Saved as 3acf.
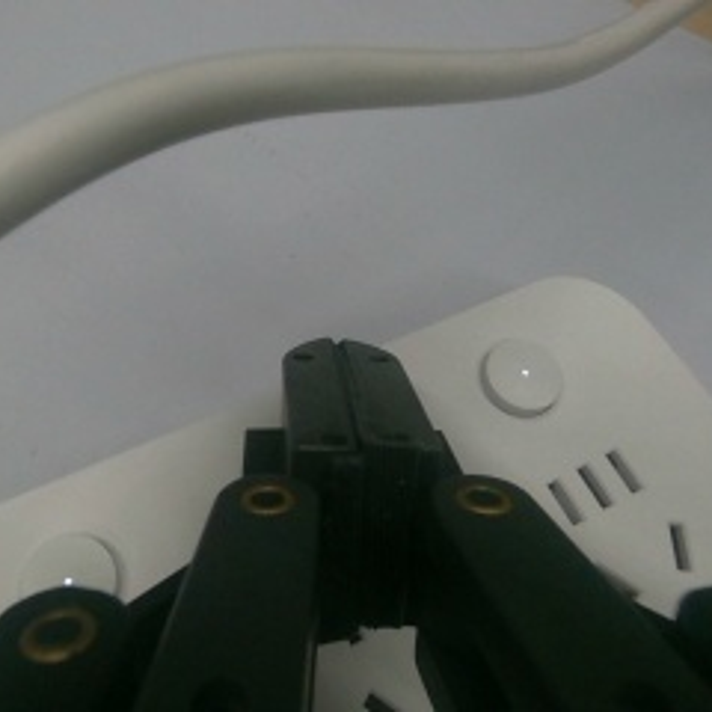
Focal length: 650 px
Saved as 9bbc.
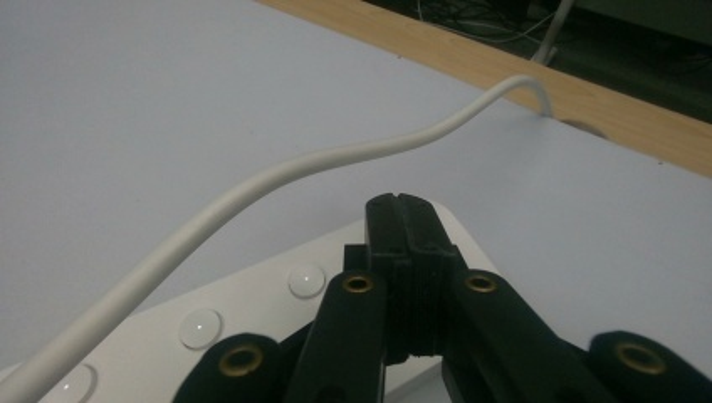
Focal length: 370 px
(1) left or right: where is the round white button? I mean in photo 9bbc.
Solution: Left.
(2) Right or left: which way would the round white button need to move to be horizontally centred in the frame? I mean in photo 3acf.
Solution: Left.
